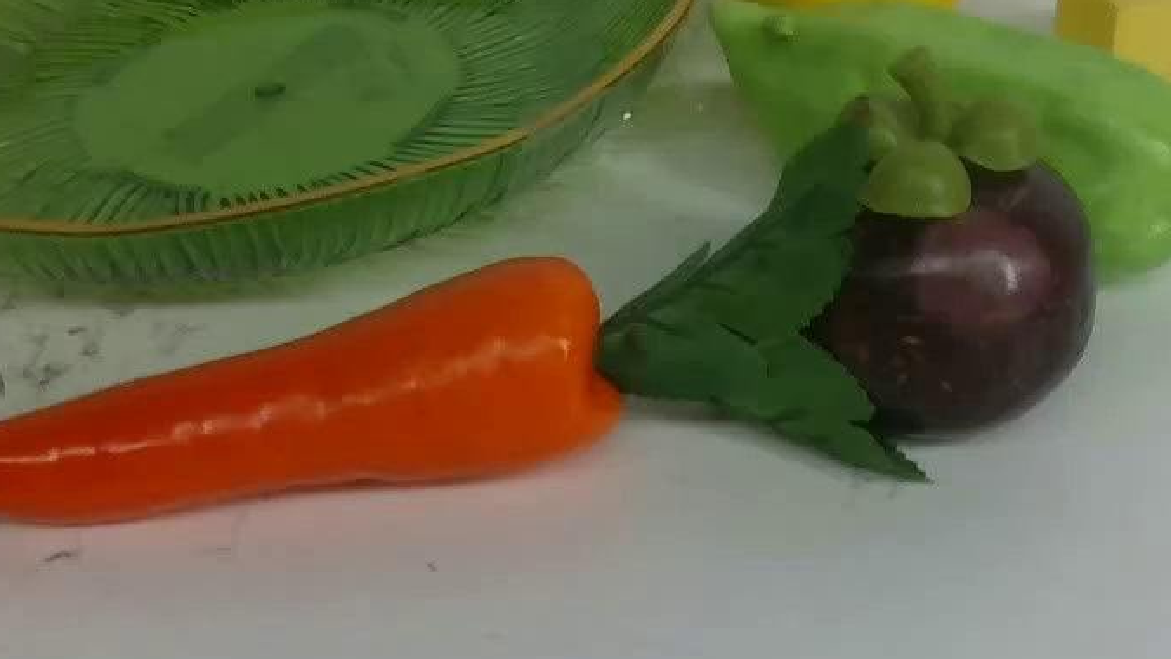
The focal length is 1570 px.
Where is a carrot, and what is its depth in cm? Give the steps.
Pixel: (446, 389)
Edge pixels: (16, 519), (596, 338)
Apparent span = sqrt((596 - 16)^2 + (519 - 338)^2) = 608 px
True span ≈ 12.0 cm
Distance from the camera = focal length * true span / apparent span = 1570 * 12.0 / 608 = 31.0 cm
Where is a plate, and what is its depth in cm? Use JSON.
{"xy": [184, 51], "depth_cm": 45.7}
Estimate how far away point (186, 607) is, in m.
0.301
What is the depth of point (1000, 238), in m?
0.292
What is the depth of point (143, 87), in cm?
44.5
